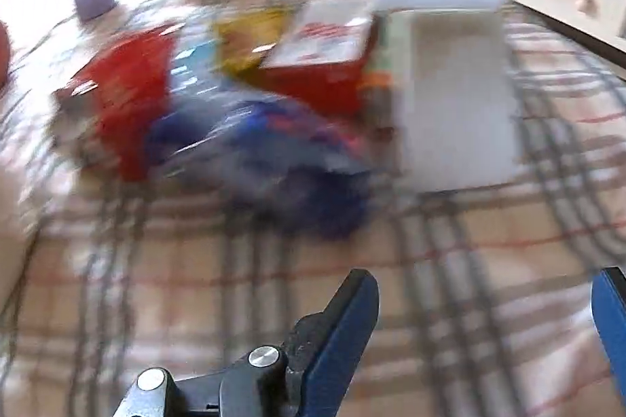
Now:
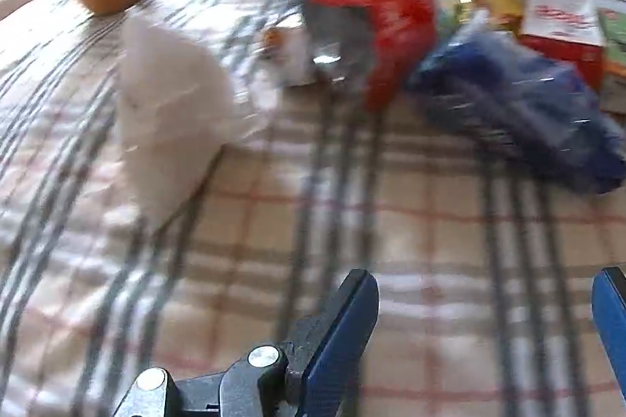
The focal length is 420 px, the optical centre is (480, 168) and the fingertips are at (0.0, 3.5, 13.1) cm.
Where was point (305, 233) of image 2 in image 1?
[85, 311]
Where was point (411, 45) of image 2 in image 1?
[136, 115]
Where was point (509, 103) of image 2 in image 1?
[213, 160]
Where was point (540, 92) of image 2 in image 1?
[235, 144]
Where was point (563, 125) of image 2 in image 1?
[263, 174]
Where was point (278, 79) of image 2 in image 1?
[76, 159]
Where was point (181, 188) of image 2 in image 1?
[6, 280]
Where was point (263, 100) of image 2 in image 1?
[58, 185]
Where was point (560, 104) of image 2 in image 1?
[257, 152]
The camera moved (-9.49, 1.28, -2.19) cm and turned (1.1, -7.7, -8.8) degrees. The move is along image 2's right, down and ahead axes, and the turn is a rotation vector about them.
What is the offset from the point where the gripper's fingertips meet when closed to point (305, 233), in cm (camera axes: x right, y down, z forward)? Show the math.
Same point in image 1: (85, 311)
Lens distortion: too large to triangulate
Estimated depth ≈ 15.7 cm
Right of the camera ≈ -7.0 cm
Down from the camera ≈ 2.6 cm
From the fingertips = (right, down, depth) - fingertips = (-7.0, 2.6, 15.7) - (0.0, 3.5, 13.1) = (-7.0, -0.9, 2.6) cm
Would the fingertips close on that exact spot? no
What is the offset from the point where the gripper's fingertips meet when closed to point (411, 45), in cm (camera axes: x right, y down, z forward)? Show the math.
Same point in image 1: (136, 115)
Lens distortion: too large to triangulate
Estimated depth ≈ 17.7 cm
Right of the camera ≈ -3.0 cm
Down from the camera ≈ -5.4 cm
From the fingertips = (right, down, depth) - fingertips = (-3.0, -5.4, 17.7) - (0.0, 3.5, 13.1) = (-3.0, -8.9, 4.6) cm
Would the fingertips close on that exact spot? no
